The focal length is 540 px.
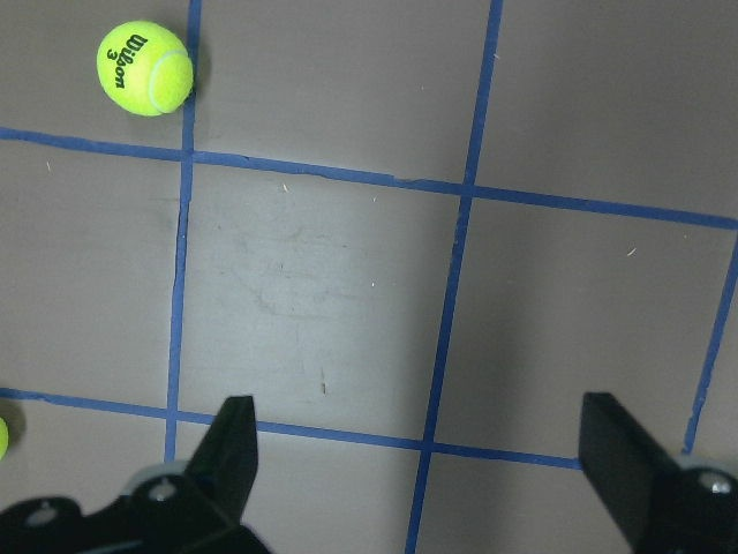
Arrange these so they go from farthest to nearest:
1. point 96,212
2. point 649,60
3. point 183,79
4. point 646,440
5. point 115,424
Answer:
point 115,424, point 96,212, point 649,60, point 183,79, point 646,440

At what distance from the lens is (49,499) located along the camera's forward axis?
0.097 m

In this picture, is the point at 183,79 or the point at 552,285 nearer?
the point at 183,79

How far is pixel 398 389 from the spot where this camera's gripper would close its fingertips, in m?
0.337

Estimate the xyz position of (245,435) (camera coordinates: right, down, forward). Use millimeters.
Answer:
(-33, 39, 132)

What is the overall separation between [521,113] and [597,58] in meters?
0.073

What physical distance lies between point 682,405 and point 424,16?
16.06 inches

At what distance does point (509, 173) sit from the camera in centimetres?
45.2

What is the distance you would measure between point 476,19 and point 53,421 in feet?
1.692

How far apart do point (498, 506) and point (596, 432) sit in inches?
16.64

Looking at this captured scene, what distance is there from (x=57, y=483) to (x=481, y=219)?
0.467m

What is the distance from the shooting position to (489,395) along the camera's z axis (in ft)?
1.607

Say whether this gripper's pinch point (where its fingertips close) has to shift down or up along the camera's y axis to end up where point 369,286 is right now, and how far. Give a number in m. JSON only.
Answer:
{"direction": "up", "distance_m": 0.029}

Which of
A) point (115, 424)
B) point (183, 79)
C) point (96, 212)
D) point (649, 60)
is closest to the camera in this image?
point (183, 79)

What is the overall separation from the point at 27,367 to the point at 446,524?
0.416 m

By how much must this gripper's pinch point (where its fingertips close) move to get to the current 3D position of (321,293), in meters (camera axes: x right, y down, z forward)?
(-0.062, -0.022, 0.315)

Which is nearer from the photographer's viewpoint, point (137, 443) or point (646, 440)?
point (646, 440)

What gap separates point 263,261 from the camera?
46.9cm

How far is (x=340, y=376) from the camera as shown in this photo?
0.488 metres

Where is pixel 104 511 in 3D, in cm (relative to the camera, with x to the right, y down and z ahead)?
(-5.2, 4.5, 10.2)

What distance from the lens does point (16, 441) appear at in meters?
0.505

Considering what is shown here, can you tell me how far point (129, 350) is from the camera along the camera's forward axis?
48.6 cm

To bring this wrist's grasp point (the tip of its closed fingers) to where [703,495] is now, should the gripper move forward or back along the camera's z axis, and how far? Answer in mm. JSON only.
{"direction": "back", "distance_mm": 65}

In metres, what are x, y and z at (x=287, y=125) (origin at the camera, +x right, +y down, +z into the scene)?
(-0.075, -0.124, 0.447)

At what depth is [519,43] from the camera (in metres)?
0.433

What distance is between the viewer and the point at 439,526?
1.691ft

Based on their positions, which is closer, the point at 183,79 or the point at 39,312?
the point at 183,79
